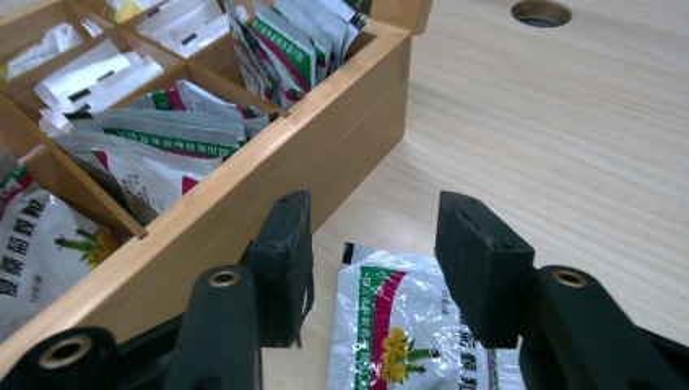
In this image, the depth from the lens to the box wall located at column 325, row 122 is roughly 15 cm.
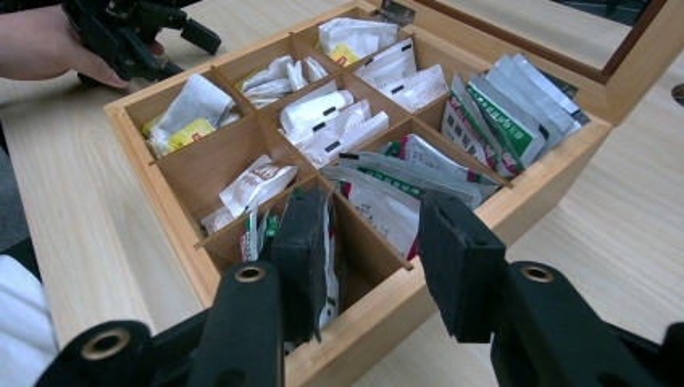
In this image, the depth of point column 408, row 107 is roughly 25 cm.
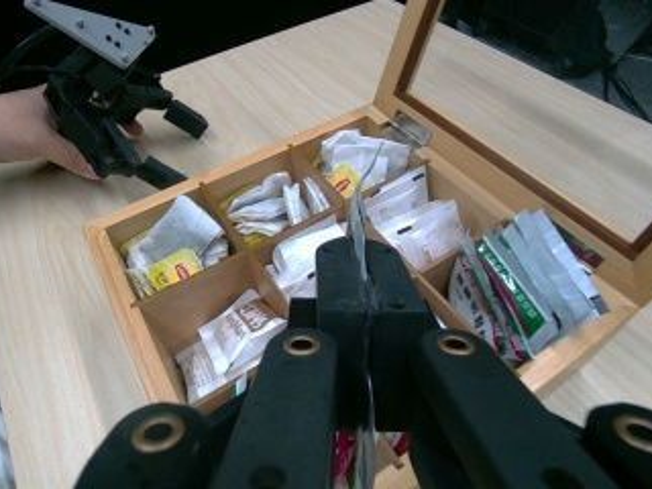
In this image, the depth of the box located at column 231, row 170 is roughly 31 cm.
